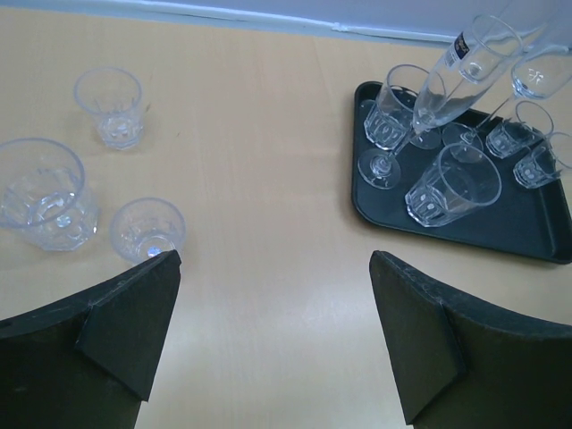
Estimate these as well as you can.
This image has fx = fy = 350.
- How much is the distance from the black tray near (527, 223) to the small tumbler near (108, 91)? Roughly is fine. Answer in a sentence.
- It comes to 59 centimetres.
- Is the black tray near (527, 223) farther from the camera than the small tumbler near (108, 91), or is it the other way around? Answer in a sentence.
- It would be the black tray.
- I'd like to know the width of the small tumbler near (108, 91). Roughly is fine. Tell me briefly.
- Maybe 6 centimetres.
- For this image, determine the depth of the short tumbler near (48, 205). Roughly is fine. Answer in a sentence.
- I'd estimate 36 centimetres.
